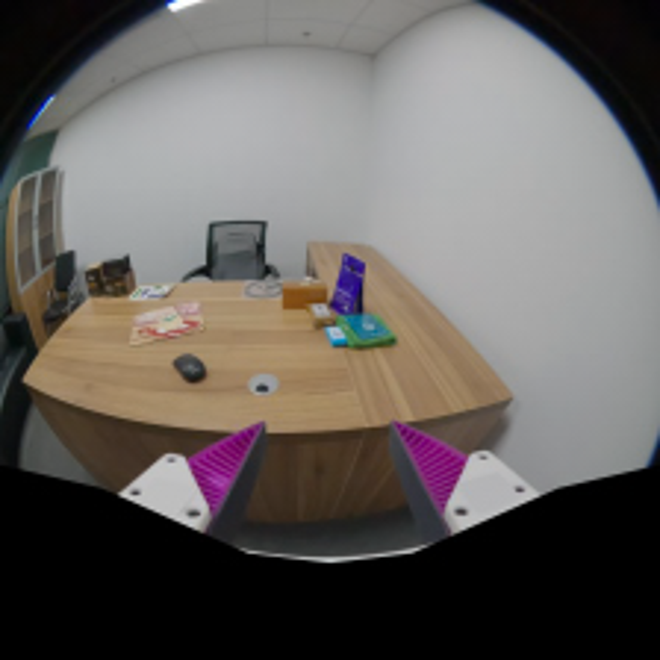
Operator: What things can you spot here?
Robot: I can see a wooden desk, a black computer mouse, an office chair, a purple package, a green packet, an orange-brown box, a cabinet and a pair of gripper fingers.
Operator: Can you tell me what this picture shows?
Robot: A two-fingered gripper with magenta ridged pads faces a wooden office desk with assorted small items on it, in a room with plain white walls.
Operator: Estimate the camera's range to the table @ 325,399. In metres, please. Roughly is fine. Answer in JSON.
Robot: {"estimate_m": 0.5}
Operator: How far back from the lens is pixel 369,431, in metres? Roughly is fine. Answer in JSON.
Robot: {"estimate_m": 0.5}
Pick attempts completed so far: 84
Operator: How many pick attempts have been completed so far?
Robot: 84 pick attempts
